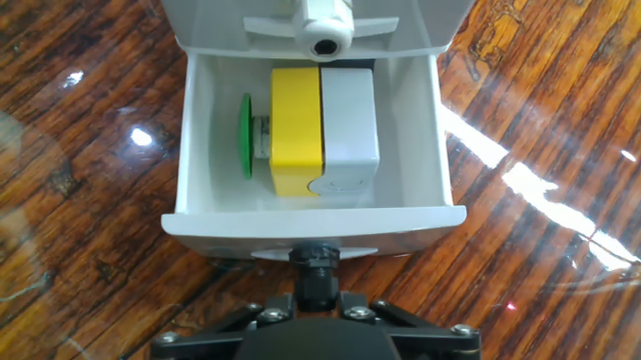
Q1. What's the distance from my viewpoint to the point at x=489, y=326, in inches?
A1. 12.8

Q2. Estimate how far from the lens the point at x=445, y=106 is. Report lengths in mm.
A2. 377

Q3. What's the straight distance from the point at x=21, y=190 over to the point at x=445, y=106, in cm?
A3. 33.3

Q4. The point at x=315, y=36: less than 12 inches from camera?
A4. yes

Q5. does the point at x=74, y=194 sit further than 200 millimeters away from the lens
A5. yes

